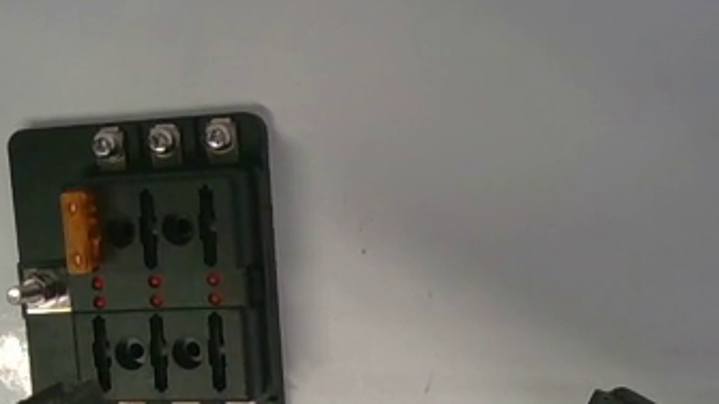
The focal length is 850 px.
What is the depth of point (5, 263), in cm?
23.4
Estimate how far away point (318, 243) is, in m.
0.22
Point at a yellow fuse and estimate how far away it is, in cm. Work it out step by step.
Position in the image: (80, 205)
Opposite edges: (77, 193), (85, 274)
Span in pixels = √((85 − 77)² + (274 − 193)²) = 81 px
Physical span ≈ 1.9 cm
Depth = focal length × physical span / span in pixels = 850 × 1.9 / 81 = 19.9 cm
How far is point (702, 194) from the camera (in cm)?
19.9
